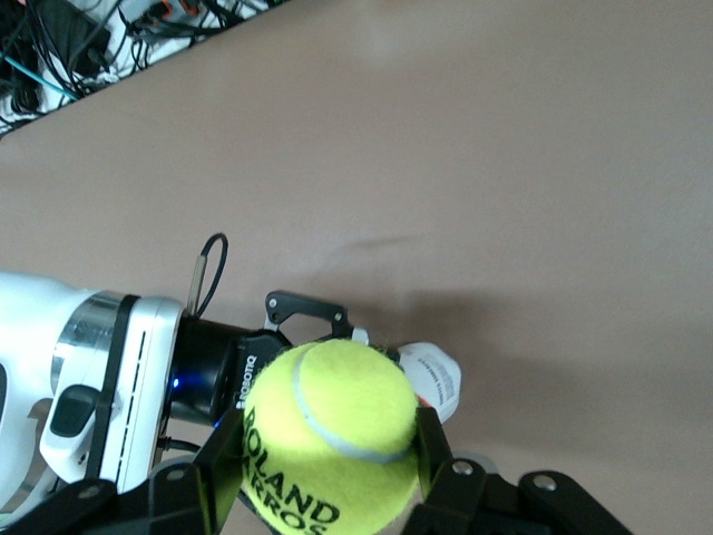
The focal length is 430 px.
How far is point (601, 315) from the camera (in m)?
0.34
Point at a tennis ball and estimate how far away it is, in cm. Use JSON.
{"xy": [330, 468], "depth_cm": 12.3}
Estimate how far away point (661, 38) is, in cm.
32.0
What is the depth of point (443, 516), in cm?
8.7
